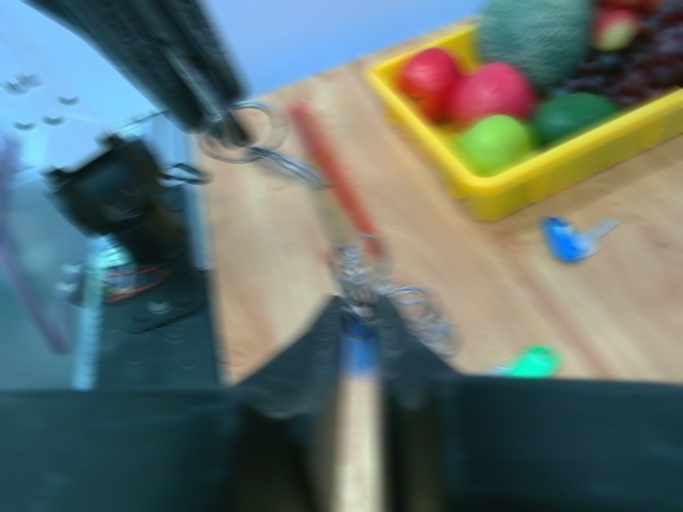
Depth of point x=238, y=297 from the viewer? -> Roughly 17.3 inches
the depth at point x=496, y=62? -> Roughly 17.3 inches
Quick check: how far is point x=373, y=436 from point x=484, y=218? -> Roughly 8.5 inches
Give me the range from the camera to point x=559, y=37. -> Roughly 16.9 inches
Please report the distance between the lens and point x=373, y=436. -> Roughly 12.9 inches
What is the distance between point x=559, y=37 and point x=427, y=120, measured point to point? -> Roughly 5.9 inches
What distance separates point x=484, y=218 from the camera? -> Roughly 16.3 inches
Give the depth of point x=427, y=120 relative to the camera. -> Roughly 19.7 inches
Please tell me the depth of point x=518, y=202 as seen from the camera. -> Roughly 16.1 inches
